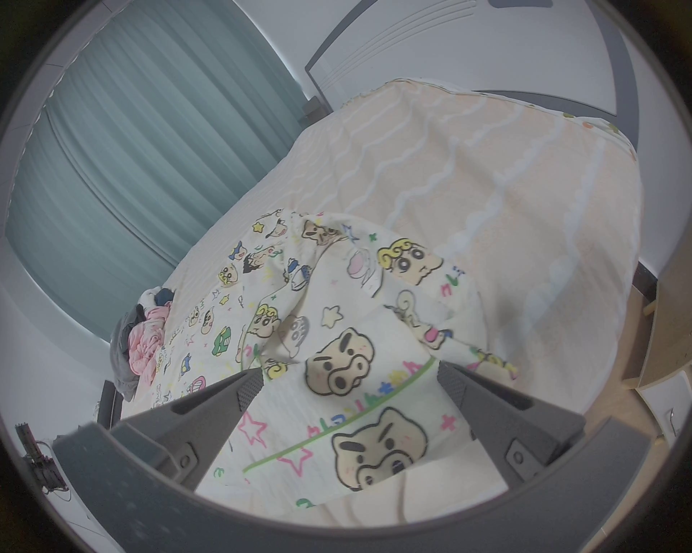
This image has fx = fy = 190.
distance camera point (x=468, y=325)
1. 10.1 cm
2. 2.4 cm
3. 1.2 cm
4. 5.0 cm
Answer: 1
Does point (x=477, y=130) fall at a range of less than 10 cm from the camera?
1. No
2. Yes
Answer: 1
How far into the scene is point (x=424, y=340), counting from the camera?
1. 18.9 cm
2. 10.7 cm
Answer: 2
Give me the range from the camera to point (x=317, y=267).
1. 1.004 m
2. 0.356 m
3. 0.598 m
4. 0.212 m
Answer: 4
